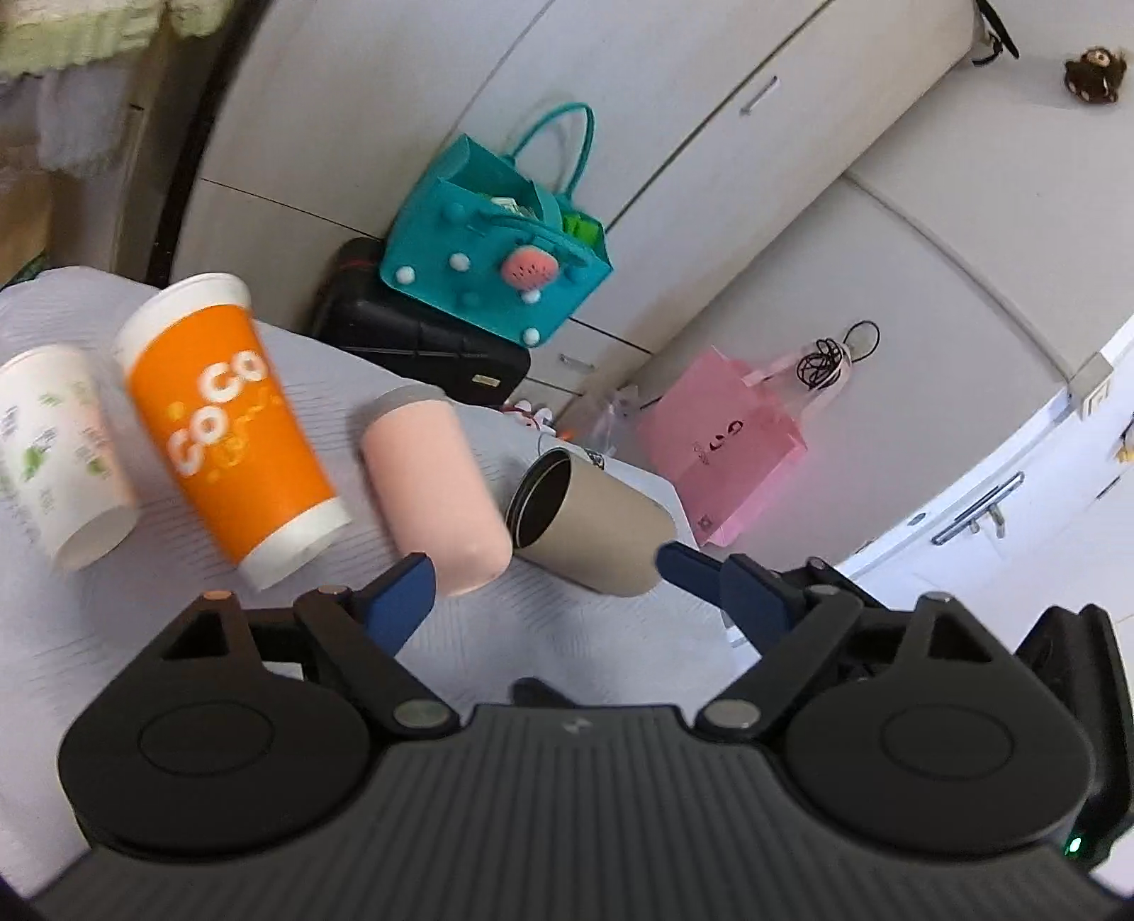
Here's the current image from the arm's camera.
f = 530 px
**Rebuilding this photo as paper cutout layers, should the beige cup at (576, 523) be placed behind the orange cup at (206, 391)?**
Yes.

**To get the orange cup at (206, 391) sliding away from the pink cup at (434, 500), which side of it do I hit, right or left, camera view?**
Right.

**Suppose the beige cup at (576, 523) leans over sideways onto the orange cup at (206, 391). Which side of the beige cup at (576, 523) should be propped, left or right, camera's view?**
Left.

